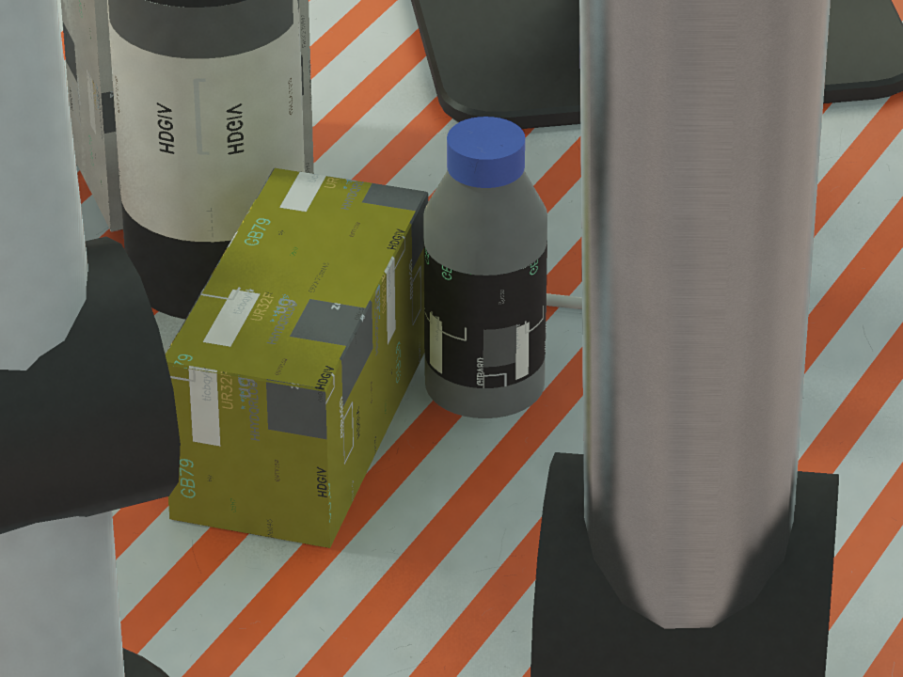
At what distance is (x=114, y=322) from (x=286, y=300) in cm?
24.9

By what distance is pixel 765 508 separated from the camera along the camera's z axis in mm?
971

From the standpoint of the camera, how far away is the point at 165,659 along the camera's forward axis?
4.178 ft

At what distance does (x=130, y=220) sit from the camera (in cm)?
143.5

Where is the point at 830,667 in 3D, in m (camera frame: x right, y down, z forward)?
(0.137, 0.119, 1.269)

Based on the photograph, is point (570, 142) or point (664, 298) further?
point (570, 142)

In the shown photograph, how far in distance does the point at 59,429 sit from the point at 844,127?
1.914 ft

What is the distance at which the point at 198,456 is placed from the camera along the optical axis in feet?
4.313

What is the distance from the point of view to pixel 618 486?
0.965 metres

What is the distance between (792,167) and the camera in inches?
34.03

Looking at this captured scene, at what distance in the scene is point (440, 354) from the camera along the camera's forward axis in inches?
54.32

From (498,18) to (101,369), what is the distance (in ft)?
1.900

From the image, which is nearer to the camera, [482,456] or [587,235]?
[587,235]

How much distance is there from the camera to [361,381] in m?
1.329

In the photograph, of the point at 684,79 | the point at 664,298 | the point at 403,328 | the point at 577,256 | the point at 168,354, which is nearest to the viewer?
the point at 684,79

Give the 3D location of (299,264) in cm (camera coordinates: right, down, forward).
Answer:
(-5.8, -2.8, 134.3)

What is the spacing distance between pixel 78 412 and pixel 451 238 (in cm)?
30.2
